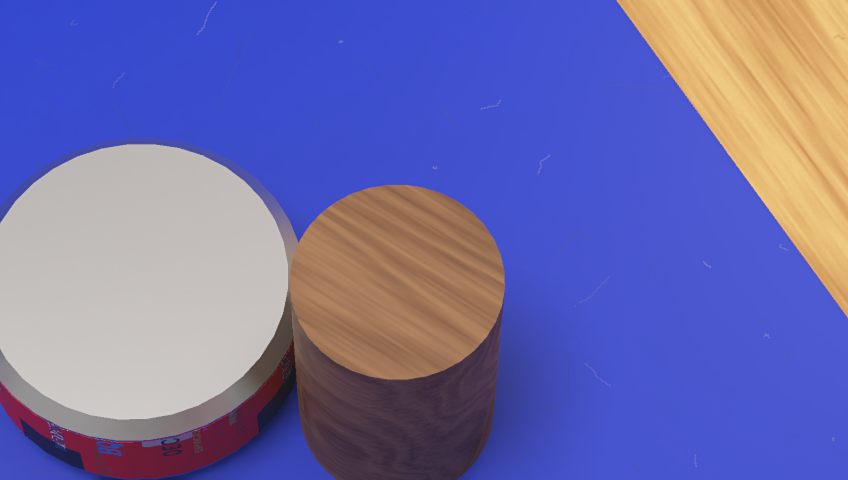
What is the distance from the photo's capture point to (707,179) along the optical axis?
76.2 cm

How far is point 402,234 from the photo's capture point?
66.7cm

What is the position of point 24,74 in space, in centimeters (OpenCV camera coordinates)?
(-11.0, -4.6, 77.4)

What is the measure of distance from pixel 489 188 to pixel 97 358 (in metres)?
0.124

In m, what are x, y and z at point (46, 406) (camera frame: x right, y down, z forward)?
(-0.094, 0.041, 0.695)

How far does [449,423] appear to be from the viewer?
2.244ft

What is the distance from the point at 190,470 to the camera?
0.717 metres

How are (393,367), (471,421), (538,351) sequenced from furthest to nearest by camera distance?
(538,351) > (471,421) > (393,367)

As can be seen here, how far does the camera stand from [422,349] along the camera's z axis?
65.4 centimetres

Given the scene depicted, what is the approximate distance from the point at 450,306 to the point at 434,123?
12.0cm

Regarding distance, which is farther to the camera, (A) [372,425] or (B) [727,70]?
(B) [727,70]

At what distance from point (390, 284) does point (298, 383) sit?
52mm

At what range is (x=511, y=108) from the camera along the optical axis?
771mm

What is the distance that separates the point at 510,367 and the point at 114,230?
11.0 cm

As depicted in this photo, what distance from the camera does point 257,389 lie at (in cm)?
70.0

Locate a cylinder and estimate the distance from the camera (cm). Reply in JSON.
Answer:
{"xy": [396, 335], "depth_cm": 65.5}

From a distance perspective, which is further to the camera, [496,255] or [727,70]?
[727,70]

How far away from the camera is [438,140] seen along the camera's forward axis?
0.766 metres
